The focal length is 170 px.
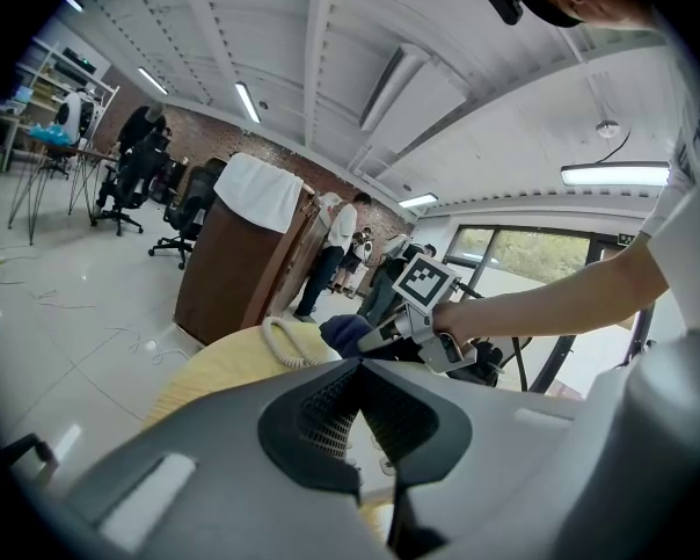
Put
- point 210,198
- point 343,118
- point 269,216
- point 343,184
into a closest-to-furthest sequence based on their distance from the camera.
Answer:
point 269,216, point 210,198, point 343,118, point 343,184

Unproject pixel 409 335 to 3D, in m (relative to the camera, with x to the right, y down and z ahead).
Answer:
(0.085, 0.080, 0.235)

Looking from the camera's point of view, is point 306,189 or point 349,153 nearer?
point 306,189

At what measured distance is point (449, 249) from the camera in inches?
134.63

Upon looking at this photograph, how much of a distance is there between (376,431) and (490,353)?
1721 millimetres

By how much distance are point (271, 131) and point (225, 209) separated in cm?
434.4

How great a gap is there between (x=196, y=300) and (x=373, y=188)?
4299 millimetres

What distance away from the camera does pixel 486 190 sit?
222.4cm

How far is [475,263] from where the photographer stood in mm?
2707

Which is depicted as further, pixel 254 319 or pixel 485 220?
pixel 485 220

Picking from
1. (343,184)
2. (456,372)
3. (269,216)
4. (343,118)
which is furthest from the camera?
(343,184)

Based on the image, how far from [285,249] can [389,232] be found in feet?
12.78

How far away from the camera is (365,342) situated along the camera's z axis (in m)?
0.27

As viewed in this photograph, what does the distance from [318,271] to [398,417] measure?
5.783 ft

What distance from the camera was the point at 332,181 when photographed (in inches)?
149.68

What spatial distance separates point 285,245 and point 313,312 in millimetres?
1463

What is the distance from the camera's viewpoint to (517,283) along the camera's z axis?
1.93m

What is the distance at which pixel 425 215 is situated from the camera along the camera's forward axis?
161.26 inches

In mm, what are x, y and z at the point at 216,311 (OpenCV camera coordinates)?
(-620, 147, 695)

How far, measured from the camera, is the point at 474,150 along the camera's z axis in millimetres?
1655

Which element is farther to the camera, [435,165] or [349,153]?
[349,153]

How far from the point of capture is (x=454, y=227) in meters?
3.40

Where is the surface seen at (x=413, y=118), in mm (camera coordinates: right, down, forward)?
(687, -1796, 1441)
